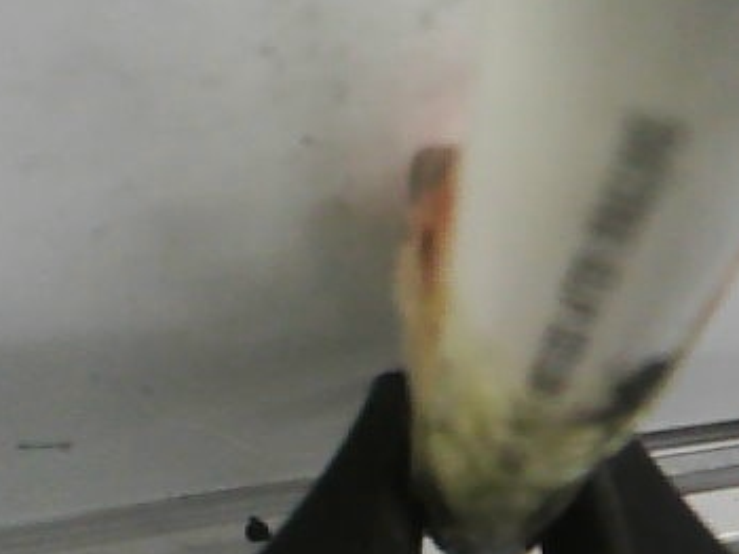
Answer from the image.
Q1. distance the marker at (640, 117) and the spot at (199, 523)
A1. around 10.5 centimeters

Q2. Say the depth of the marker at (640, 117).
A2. around 7.3 centimeters

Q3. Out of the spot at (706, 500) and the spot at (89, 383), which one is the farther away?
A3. the spot at (706, 500)

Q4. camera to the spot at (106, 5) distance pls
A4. around 6.8 centimeters

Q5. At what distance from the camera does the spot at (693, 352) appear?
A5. around 13.2 centimeters

